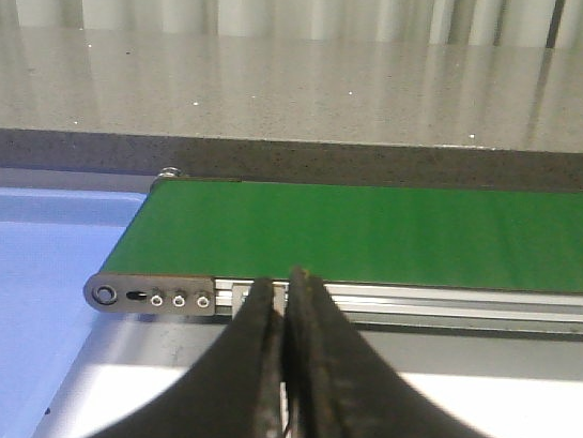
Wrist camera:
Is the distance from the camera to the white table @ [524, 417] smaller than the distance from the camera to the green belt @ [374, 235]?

yes

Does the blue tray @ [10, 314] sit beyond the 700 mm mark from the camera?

no

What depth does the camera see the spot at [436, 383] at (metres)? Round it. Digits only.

0.36

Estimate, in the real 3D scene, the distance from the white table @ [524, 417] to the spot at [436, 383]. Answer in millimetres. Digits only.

54

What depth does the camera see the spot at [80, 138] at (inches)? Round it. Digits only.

20

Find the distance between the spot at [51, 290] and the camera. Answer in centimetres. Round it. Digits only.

43

